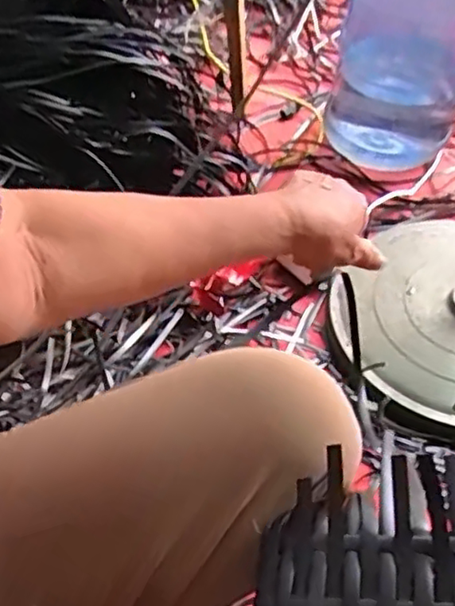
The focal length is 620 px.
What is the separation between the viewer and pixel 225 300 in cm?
109.2

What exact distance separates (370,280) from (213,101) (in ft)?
1.987

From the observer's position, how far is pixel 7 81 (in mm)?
1275

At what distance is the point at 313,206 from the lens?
0.537 meters

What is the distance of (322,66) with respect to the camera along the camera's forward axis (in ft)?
5.212

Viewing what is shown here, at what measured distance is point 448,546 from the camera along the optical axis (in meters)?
0.320

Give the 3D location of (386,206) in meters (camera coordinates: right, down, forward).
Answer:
(0.298, -0.168, 1.294)

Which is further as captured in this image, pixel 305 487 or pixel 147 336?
pixel 147 336

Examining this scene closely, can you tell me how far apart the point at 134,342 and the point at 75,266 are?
623 mm

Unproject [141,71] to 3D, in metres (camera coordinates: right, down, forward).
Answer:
(-0.181, -0.444, 1.354)

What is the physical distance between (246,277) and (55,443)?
0.730 m

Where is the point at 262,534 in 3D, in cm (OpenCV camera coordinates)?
(2.0, 13.9, 35.7)

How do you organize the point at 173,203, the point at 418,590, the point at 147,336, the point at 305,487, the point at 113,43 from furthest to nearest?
the point at 113,43 → the point at 147,336 → the point at 173,203 → the point at 305,487 → the point at 418,590

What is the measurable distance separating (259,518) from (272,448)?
43 millimetres

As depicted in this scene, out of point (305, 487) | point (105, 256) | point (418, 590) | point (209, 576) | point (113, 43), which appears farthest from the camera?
point (113, 43)

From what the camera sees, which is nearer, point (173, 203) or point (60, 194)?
point (60, 194)

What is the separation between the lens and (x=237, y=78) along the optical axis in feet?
4.620

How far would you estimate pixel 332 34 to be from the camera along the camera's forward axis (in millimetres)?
1713

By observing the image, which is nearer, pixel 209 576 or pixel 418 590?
pixel 418 590

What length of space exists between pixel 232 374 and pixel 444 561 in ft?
0.538

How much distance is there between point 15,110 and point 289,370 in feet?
3.410

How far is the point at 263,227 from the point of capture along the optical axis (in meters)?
0.503

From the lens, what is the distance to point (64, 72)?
4.344ft
